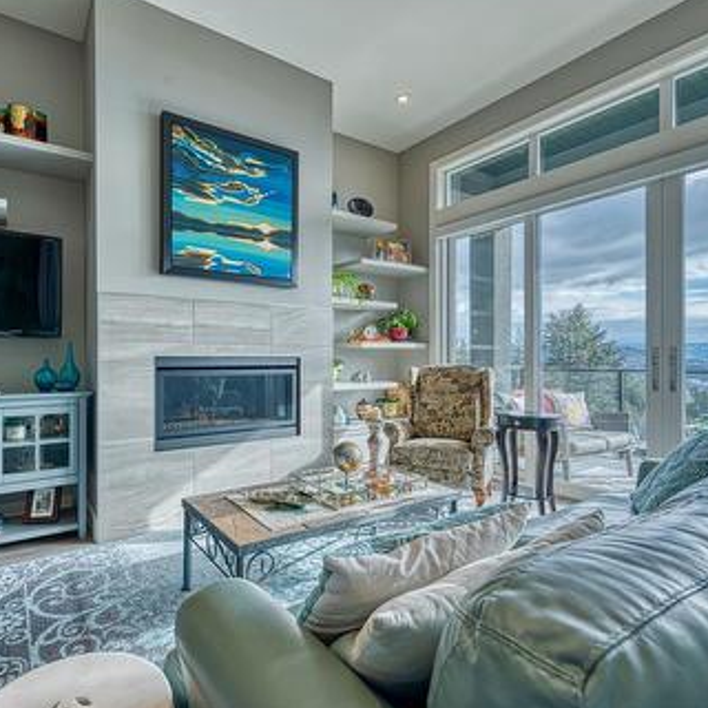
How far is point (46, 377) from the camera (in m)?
2.773
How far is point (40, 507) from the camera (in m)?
2.748
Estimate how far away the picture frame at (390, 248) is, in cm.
461.3
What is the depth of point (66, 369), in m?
2.822
